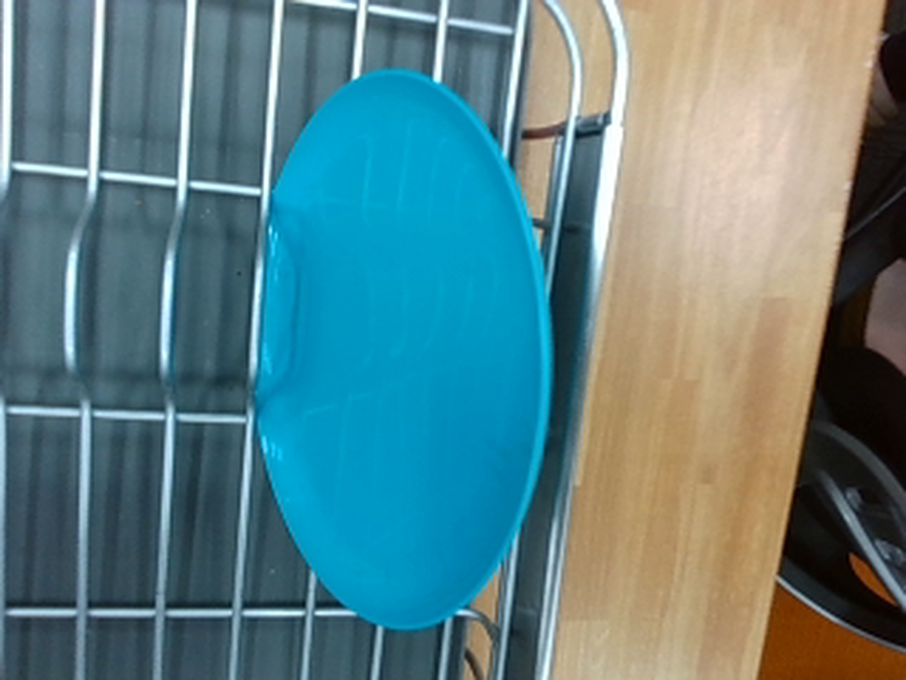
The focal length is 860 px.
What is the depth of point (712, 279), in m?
0.427
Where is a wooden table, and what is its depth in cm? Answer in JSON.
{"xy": [723, 313], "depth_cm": 43.2}
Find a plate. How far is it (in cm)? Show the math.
Location: (403, 341)
Edge pixels: (390, 627), (419, 76)
Apparent size = √((419 - 390)² + (627 - 76)²) = 552 px
Real size ≈ 17.1 cm
Distance from the camera = focal length × real size / apparent size = 860 × 17.1 / 552 = 26.6 cm
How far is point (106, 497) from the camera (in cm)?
35.9
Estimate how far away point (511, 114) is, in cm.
34.4
